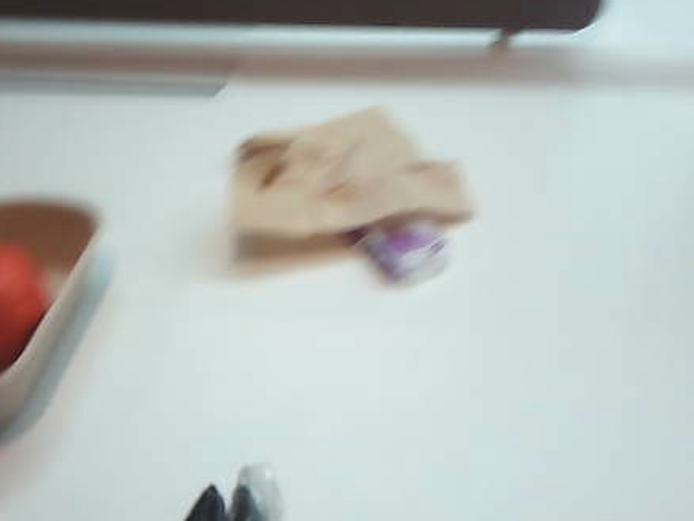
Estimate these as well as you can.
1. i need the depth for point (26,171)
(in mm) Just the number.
632
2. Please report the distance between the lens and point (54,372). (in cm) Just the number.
44.7
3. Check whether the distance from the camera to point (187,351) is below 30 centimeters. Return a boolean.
false
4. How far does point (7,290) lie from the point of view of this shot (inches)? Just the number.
16.1
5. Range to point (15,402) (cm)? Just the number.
40.7
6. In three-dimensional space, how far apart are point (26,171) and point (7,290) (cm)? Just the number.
26.1
